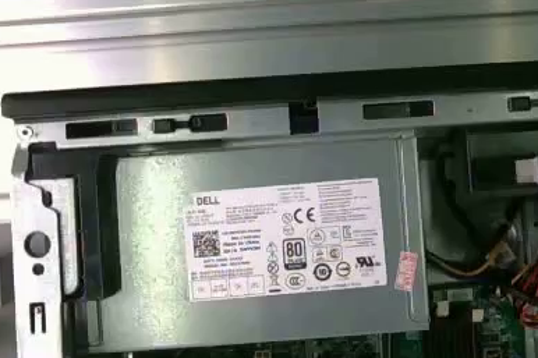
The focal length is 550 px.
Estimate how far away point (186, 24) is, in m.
0.37
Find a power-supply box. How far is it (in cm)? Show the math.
Position in the image: (257, 244)
Opposite edges: (120, 251), (421, 231)
Apparent size = √((421 − 120)² + (251 − 231)²) = 302 px
Physical size ≈ 11.7 cm
Depth = focal length × physical size / apparent size = 550 × 11.7 / 302 = 21.3 cm
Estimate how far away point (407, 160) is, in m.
0.22
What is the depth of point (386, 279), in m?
0.21
